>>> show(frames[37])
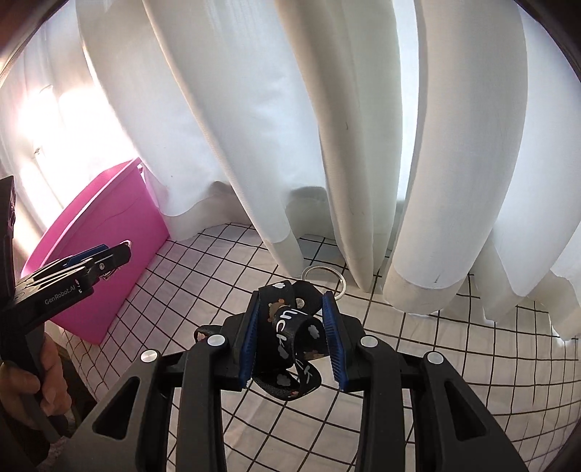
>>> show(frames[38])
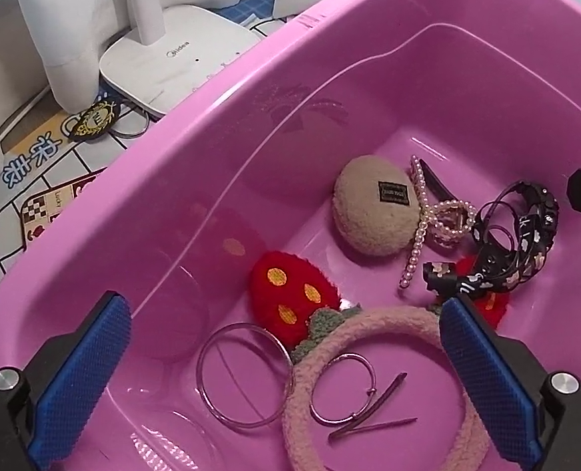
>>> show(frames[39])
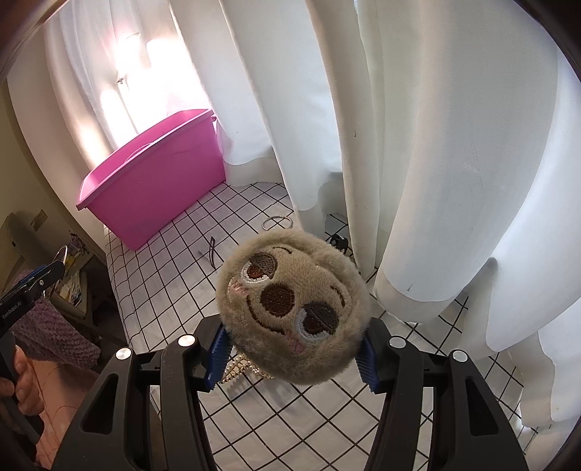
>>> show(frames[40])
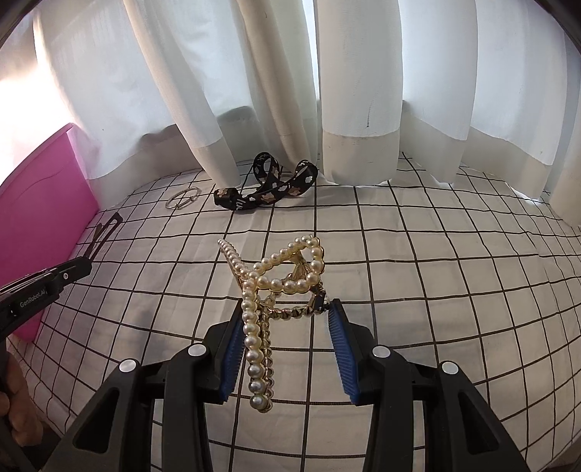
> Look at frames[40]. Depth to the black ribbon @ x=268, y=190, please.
Approximately 9.6 inches.
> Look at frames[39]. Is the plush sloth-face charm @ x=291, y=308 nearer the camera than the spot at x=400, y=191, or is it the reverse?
It's the plush sloth-face charm @ x=291, y=308.
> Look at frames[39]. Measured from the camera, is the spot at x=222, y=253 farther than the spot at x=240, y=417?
Yes
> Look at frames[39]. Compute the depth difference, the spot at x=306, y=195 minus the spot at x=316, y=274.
It's 8.0 inches farther away.
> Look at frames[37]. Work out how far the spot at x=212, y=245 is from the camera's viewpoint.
The camera is 14.4 inches from the spot at x=212, y=245.
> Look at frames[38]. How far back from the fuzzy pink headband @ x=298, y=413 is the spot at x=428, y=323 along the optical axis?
Just about 1.4 inches.
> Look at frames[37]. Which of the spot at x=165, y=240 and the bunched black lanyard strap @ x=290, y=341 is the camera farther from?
The farther one is the spot at x=165, y=240.
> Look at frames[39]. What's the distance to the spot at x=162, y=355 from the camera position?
Its depth is about 2.6 inches.
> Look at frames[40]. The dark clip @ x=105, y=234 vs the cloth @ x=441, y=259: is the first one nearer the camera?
No
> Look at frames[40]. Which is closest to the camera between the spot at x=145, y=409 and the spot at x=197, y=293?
The spot at x=145, y=409 is nearer the lens.
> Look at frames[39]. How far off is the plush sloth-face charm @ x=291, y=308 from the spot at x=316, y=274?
Straight line: 0.7 inches.
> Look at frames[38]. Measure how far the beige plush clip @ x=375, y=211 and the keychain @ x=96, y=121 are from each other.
Straight line: 10.5 inches.
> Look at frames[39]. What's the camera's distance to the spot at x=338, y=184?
Around 13.4 inches.
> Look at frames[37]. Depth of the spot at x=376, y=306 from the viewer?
The camera is 9.3 inches from the spot at x=376, y=306.
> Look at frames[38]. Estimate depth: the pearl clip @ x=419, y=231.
The pearl clip @ x=419, y=231 sits about 11.5 inches away.
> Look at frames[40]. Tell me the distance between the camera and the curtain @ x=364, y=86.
I'd estimate 7.4 inches.
